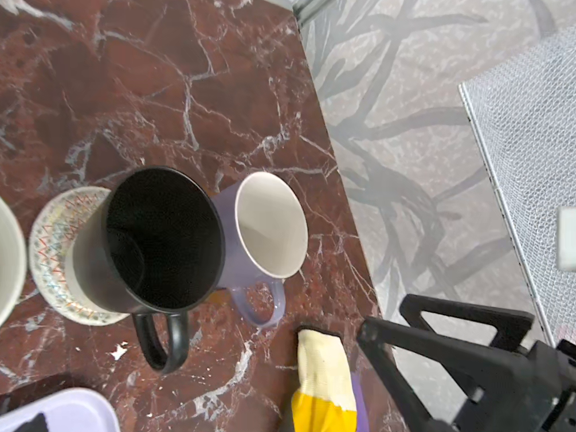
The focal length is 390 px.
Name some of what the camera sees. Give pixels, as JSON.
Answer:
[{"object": "cream coiled-rope round coaster", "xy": [54, 249]}]

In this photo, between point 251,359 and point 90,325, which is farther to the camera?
point 251,359

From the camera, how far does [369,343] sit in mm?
226

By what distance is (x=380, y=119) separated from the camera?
657mm

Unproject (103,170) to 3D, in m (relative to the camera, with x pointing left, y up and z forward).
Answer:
(0.166, 0.038, 0.326)

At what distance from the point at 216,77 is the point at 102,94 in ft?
0.521

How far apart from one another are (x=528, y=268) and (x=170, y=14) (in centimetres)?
47.2

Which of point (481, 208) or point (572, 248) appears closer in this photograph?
point (572, 248)

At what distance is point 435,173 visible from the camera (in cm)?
61.5

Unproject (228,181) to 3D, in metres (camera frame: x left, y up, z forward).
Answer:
(0.071, 0.036, 0.437)

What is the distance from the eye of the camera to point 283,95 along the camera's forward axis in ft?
1.853

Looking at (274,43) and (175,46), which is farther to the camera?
(274,43)

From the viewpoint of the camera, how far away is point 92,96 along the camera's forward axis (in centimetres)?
33.5

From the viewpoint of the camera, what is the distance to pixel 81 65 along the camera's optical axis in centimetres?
33.6

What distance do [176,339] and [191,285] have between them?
40mm

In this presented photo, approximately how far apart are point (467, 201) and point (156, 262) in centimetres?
46.6

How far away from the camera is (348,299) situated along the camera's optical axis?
54.8 cm

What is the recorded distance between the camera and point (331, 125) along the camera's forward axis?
27.98 inches
